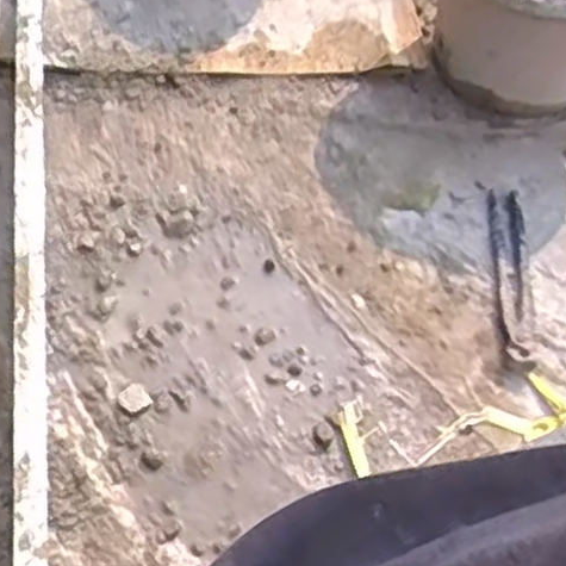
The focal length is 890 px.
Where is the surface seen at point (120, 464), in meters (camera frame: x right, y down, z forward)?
(-0.143, 0.159, 0.768)

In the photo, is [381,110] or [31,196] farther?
[381,110]

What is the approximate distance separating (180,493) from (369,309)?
0.261 meters

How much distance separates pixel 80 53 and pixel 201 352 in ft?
1.278

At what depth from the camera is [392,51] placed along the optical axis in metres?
1.048

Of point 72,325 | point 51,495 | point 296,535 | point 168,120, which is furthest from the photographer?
point 168,120

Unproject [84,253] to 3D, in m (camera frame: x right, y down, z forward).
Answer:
(-0.201, -0.029, 0.883)

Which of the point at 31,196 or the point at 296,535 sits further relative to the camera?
the point at 31,196

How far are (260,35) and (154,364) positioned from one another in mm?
442

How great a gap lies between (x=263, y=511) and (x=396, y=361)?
19.3 centimetres

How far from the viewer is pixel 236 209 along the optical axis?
3.047 ft

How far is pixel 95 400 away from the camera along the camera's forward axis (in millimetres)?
798

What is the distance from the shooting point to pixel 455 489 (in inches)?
9.48

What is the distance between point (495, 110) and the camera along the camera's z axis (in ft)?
3.381

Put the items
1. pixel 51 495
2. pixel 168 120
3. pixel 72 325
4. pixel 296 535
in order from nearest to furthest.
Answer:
pixel 296 535 → pixel 51 495 → pixel 72 325 → pixel 168 120

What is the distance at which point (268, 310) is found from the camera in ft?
2.847

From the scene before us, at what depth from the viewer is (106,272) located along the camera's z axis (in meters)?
0.873

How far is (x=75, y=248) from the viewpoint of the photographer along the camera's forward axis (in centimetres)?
88.4

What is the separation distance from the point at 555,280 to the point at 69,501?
0.529 metres

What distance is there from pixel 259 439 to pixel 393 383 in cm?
13.7

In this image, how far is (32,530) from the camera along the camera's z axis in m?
0.697

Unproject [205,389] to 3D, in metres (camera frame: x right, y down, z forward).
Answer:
(-0.073, 0.098, 0.818)
